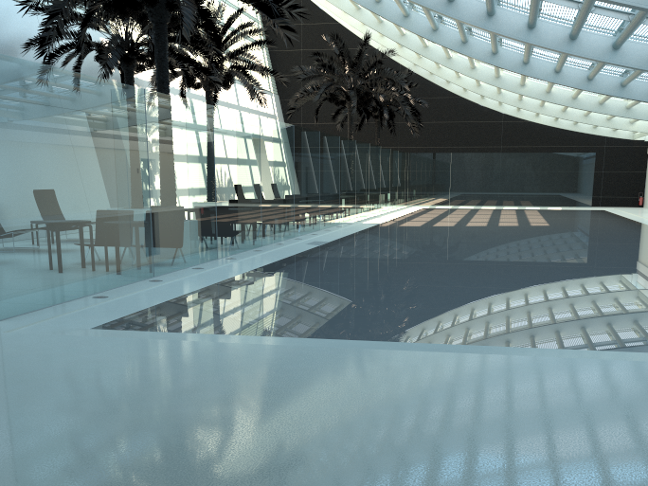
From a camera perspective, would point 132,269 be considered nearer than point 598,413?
No

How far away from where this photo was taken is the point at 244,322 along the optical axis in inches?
346

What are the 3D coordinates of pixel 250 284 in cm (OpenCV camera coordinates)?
(-105, 60, 1195)

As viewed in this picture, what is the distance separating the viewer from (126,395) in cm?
560

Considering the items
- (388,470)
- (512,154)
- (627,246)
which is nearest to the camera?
(388,470)

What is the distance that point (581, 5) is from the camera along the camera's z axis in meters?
16.6

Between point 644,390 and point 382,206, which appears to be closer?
point 644,390

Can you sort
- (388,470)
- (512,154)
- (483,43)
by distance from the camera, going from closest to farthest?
(388,470) → (483,43) → (512,154)

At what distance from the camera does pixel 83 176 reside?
10.4 metres

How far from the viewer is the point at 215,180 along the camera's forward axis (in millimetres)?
15083

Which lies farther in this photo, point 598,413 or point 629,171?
point 629,171

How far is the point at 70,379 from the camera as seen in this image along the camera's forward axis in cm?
606

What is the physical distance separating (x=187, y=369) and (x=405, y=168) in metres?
36.8

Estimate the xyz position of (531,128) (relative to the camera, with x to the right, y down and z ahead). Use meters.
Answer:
(10.61, -5.71, 43.71)

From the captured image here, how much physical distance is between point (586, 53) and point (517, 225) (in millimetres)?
8818

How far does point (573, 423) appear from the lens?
493 cm

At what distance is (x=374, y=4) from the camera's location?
86.4 ft

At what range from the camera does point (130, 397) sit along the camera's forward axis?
18.2ft

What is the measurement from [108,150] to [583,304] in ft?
20.8

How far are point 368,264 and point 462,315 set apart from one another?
5516 mm

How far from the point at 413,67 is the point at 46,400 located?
40.5 m

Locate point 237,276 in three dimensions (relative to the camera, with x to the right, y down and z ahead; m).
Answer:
(-1.35, 0.52, 13.00)

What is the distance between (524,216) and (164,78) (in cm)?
2089
